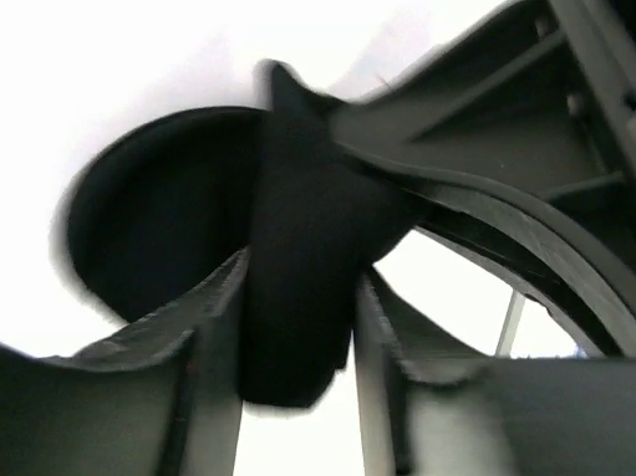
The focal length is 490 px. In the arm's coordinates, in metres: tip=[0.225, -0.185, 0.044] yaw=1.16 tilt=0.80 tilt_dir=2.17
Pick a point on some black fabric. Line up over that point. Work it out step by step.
Black fabric: pixel (327, 220)
Going straight down, the gripper lands at: (304, 263)
Error right in the image ≈ -0.004 m
Error up in the image ≈ 0.019 m
Image right, in the arm's axes = (cos(yaw), sin(yaw)) = (cos(1.16), sin(1.16)) = (0.399, 0.917)
Image up, in the arm's axes = (-sin(yaw), cos(yaw)) = (-0.917, 0.399)
Move = error right × image right + error up × image up = -0.004 × (0.399, 0.917) + 0.019 × (-0.917, 0.399) = (-0.019, 0.004) m
Target = tip + move = (0.225, -0.185) + (-0.019, 0.004) = (0.206, -0.181) m
Length of the move = √((-0.019)² + 0.004²) = 0.019 m
Already lined up (within 0.02 m)? 0.019 < 0.02, so yes
